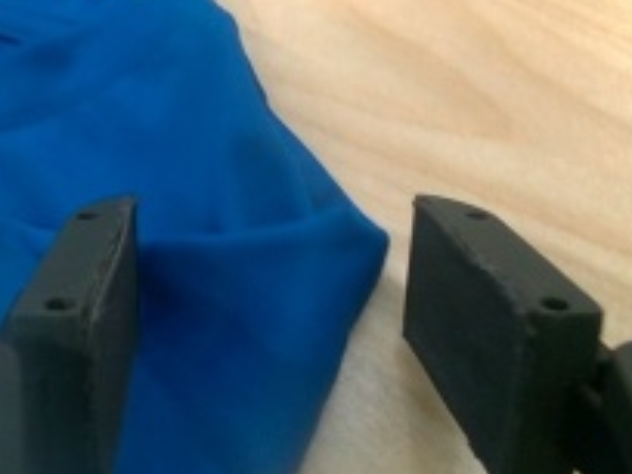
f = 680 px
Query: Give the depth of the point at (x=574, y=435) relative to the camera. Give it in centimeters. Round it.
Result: About 8 cm
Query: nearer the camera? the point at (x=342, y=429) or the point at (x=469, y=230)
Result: The point at (x=469, y=230)
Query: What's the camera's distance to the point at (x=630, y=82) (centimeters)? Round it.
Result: About 14 cm
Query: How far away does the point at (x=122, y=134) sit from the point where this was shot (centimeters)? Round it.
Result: About 12 cm
